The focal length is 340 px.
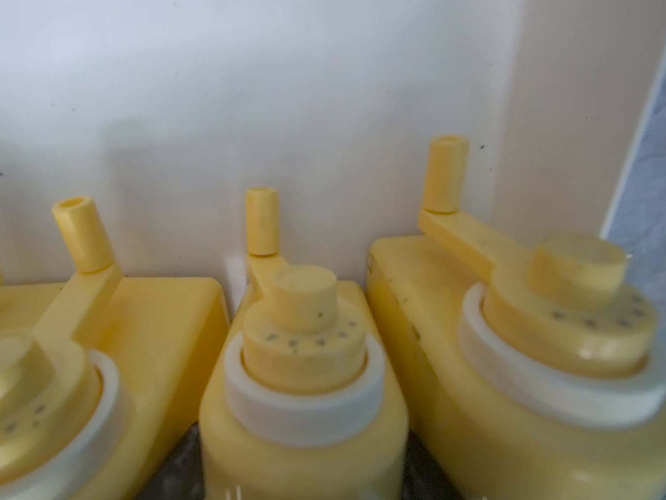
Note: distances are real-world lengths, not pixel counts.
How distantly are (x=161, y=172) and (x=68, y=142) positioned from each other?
0.100 feet

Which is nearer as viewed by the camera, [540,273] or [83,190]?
[540,273]

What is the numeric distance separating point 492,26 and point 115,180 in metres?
0.129

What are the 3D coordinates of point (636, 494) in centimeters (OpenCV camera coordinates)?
(5.0, 3.8, 6.1)

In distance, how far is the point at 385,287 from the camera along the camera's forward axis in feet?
0.360

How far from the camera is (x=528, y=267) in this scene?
0.074 metres

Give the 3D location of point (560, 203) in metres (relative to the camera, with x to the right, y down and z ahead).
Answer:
(0.064, -0.013, 0.104)

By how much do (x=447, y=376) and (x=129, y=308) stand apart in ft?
0.310

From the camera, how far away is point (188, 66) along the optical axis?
9.8 centimetres

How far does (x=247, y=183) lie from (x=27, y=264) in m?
0.092

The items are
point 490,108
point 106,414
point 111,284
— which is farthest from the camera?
point 490,108

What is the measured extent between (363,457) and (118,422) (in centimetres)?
5.0

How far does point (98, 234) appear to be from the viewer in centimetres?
9.0

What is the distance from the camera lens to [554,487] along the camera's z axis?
0.062 m

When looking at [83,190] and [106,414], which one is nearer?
[106,414]

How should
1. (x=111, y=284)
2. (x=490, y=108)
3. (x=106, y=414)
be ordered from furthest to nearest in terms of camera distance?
1. (x=490, y=108)
2. (x=111, y=284)
3. (x=106, y=414)

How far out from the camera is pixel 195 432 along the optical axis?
0.084 metres

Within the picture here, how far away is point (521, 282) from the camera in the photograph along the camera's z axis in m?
0.072

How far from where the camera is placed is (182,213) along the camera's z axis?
0.117 m

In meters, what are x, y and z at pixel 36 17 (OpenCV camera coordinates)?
(-0.085, -0.062, 0.087)

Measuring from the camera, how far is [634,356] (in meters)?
0.063

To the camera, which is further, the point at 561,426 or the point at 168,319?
the point at 168,319

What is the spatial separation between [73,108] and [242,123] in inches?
2.11
